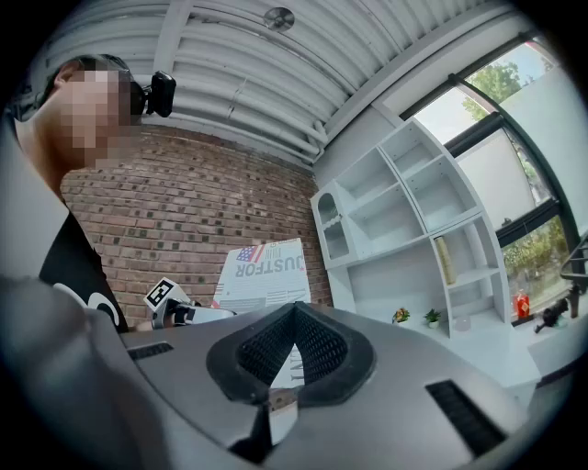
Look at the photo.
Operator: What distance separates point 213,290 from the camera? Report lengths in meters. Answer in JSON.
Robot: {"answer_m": 0.662}
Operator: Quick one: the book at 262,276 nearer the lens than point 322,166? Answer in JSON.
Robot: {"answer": true}
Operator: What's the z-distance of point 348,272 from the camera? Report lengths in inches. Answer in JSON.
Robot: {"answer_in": 45.8}
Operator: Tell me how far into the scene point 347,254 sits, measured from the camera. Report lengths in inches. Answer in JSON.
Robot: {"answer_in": 34.4}
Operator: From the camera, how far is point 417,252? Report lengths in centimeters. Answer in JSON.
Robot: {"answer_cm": 74.4}
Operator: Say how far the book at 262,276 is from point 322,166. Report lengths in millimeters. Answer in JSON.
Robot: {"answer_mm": 1730}
